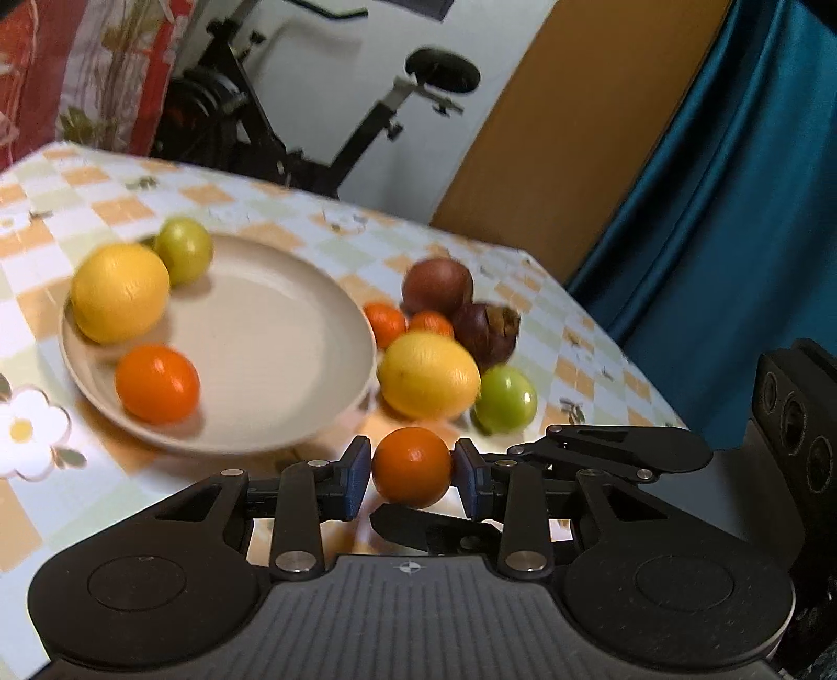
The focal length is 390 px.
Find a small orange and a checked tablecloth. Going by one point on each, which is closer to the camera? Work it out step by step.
Small orange: at (411, 466), depth: about 14.6 cm
Checked tablecloth: at (131, 208), depth: about 28.4 cm
Depths: 14.6 < 28.4
Answer: small orange
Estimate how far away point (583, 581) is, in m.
0.053
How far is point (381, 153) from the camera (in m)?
1.220
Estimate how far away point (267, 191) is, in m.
0.447
